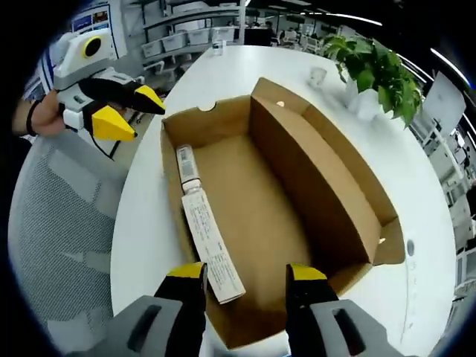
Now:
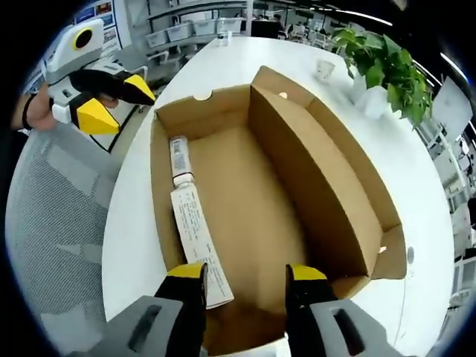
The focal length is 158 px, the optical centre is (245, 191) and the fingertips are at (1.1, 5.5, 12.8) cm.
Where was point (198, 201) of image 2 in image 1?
[207, 204]
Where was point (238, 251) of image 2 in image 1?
[246, 248]
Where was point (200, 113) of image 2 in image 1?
[204, 123]
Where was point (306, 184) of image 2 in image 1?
[307, 184]
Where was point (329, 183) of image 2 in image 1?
[329, 183]
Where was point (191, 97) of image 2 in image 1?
[196, 108]
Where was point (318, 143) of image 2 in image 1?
[315, 147]
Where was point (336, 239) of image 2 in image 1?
[337, 233]
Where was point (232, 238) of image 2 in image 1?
[239, 237]
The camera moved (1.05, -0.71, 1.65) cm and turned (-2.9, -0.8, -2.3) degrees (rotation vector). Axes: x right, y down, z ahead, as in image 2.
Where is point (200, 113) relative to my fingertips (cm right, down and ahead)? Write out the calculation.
In image 1: (204, 123)
Lens distortion: too large to triangulate
Estimated depth ≈ 21.7 cm
Right of the camera ≈ -7.0 cm
Down from the camera ≈ -12.1 cm
Offset = (right, down, depth) - fingertips = (-7.0, -12.1, 21.7) - (1.1, 5.5, 12.8) = (-8.1, -17.6, 8.9) cm
Between the fingers? no
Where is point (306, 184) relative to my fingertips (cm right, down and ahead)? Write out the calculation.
In image 1: (307, 184)
Lens distortion: small
Corrected for the turn = (307, 184) rotated by (2.9, 0.8, 2.3) degrees = (310, 178)
Disparity in y = 178 - 184 = -6 px, too small to triangulate
Estimated depth ≈ 16.8 cm
Right of the camera ≈ 6.9 cm
Down from the camera ≈ -0.8 cm
Offset = (right, down, depth) - fingertips = (6.9, -0.8, 16.8) - (1.1, 5.5, 12.8) = (5.8, -6.3, 4.0) cm
Between the fingers? no
